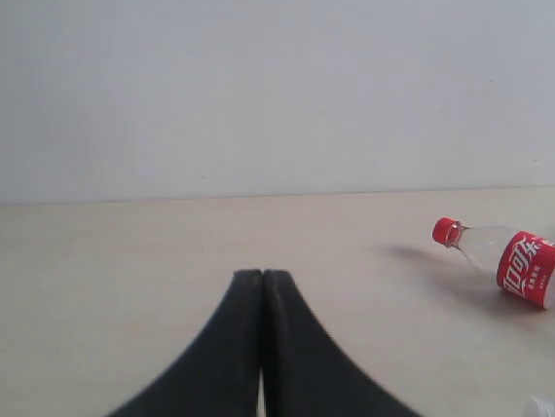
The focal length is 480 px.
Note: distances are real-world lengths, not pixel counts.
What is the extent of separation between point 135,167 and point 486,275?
467 mm

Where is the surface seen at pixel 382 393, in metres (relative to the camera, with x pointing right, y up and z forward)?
(0.015, -0.026, 0.072)

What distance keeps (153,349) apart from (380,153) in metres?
0.434

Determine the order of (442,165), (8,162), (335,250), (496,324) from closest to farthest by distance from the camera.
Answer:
1. (496,324)
2. (335,250)
3. (8,162)
4. (442,165)

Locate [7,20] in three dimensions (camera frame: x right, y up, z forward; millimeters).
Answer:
(-327, 227, 563)

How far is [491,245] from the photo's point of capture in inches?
19.72

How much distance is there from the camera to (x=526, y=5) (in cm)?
62.9

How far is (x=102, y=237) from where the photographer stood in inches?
23.66

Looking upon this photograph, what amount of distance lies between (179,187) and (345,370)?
0.641 metres

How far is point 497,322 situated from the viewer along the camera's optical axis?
467 mm

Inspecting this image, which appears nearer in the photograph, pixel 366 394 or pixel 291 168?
pixel 366 394

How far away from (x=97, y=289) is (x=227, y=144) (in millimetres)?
271

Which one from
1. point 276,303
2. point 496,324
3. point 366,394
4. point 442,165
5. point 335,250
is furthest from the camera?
point 442,165

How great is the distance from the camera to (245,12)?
59.1 cm

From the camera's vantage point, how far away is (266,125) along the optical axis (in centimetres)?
66.6

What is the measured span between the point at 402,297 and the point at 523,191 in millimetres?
364

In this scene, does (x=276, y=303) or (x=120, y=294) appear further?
(x=120, y=294)

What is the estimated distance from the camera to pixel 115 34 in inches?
23.04

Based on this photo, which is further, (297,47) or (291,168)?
(291,168)

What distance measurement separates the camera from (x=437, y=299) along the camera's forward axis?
0.498 meters

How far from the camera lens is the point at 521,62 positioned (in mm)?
667

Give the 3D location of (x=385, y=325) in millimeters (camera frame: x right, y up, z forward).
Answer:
(100, -109, 460)

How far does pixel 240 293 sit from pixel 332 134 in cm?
60.2
